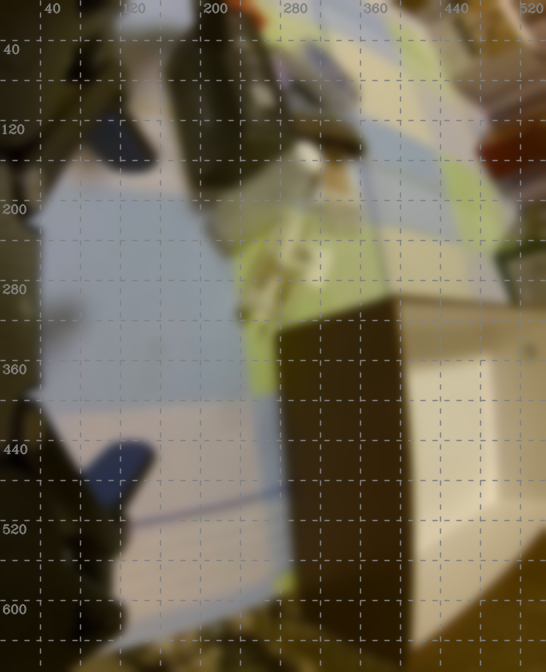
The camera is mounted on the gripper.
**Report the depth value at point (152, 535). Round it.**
24 centimeters

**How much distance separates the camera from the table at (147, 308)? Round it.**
26 centimeters

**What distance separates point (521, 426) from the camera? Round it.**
44 centimeters

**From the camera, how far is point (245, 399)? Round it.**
29 centimeters

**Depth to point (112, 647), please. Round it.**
20 centimeters

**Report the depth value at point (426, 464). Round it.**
39 centimeters

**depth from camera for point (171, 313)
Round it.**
27 centimeters

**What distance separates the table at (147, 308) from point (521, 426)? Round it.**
46 centimeters

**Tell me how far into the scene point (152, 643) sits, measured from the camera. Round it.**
35 centimeters

